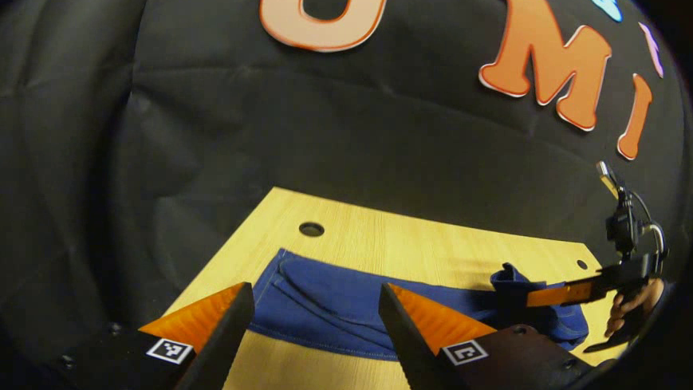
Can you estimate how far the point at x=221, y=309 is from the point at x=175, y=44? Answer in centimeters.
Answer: About 52.8 cm
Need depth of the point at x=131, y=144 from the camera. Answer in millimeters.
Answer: About 439 mm
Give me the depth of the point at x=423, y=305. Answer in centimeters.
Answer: About 11.8 cm
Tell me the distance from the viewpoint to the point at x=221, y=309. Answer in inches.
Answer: About 4.2 in
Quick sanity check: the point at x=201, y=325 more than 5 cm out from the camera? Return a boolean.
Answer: True
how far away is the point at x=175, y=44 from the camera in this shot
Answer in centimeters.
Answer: About 32.8 cm
